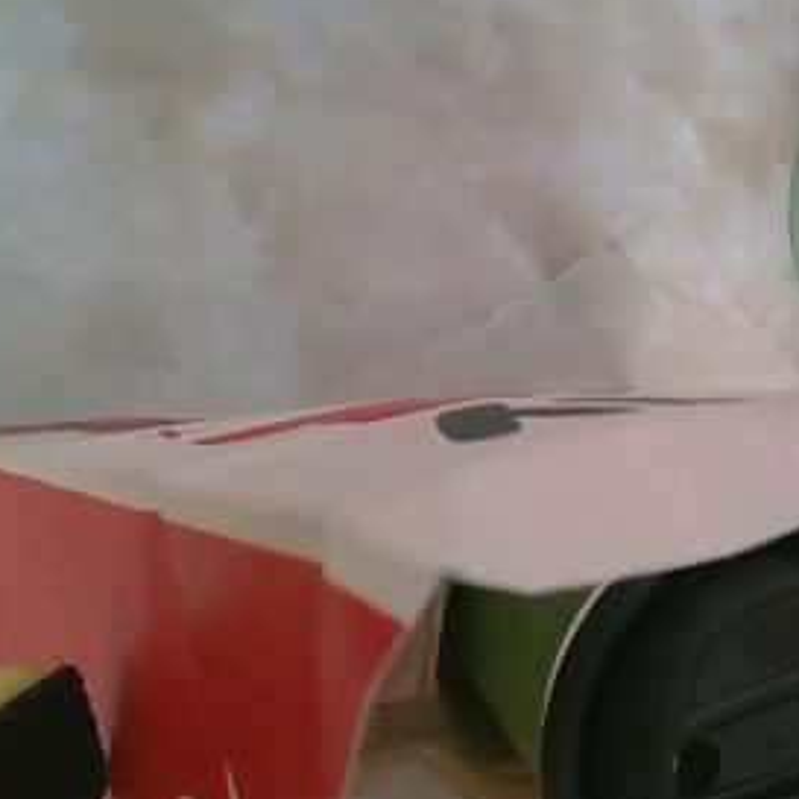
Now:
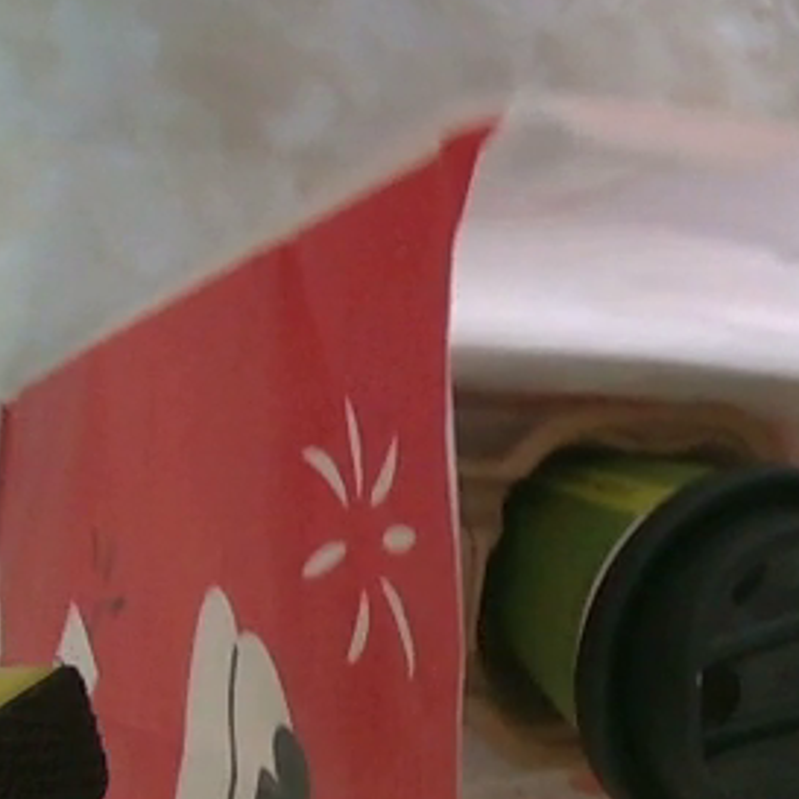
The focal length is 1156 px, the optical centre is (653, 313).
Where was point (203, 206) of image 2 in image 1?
[128, 213]
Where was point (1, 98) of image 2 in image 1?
out of view
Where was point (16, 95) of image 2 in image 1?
out of view
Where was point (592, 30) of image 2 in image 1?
[556, 1]
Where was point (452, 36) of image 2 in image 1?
[401, 13]
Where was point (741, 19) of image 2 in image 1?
out of view
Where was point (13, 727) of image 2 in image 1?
on the gripper
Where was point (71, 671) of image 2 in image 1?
on the gripper
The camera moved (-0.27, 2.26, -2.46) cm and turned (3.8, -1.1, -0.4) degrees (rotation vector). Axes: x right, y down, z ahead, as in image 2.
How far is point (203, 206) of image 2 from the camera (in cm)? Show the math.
Match in image 1: (128, 213)
Lens distortion: small
Without the rotation = (128, 213) rotated by (-3.8, 1.1, 0.4) degrees = (157, 287)
Disparity in y = 287 - 206 = 81 px
Pixels from centre = 287 - 313 = -26 px
Depth = (focal length * move down - pixels from centre * move ahead) / disparity = (1156 * 2.26 - (-26) * (-2.46)) / 81 = (2612.56 - 63.96) / 81 = 2548.6 / 81 = 31.5 cm
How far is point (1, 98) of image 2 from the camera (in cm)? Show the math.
Match in image 1: out of view, so can't triangulate
Estimated depth ≈ 29.1 cm
